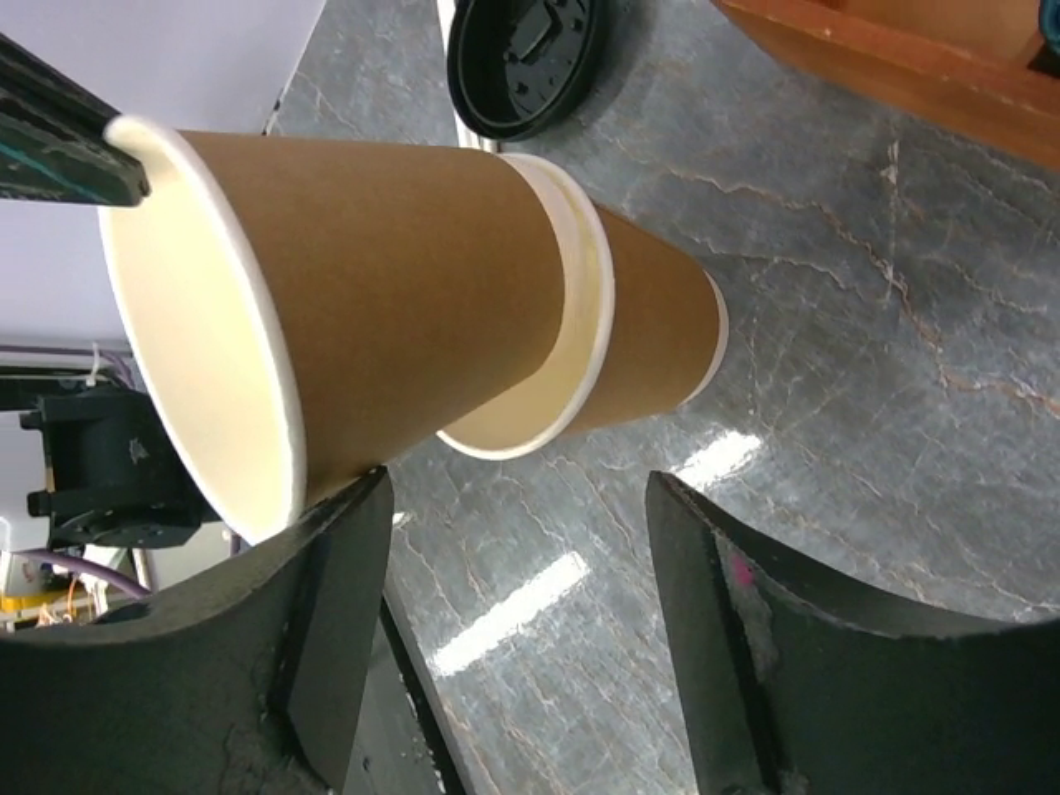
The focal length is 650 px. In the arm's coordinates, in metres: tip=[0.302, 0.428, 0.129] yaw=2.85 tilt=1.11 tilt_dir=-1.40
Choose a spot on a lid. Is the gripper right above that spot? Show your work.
Lid: at (524, 57)
Going straight down, the gripper lands at: (733, 470)
Gap right in the image ≈ -0.090 m
Gap up in the image ≈ 0.187 m
Image right, in the arm's axes = (cos(yaw), sin(yaw)) = (cos(2.85), sin(2.85)) = (-0.958, 0.287)
Image up, in the arm's axes = (-sin(yaw), cos(yaw)) = (-0.287, -0.958)
Move = gap right * image right + gap up * image up = -0.090 * (-0.958, 0.287) + 0.187 * (-0.287, -0.958) = (0.033, -0.205) m
New position = tip + move = (0.302, 0.428) + (0.033, -0.205) = (0.335, 0.223) m
Length of the move = sqrt(0.033^2 + (-0.205)^2) = 0.208 m
Lined up (within 0.02 m)? 0.208 >= 0.02, so no
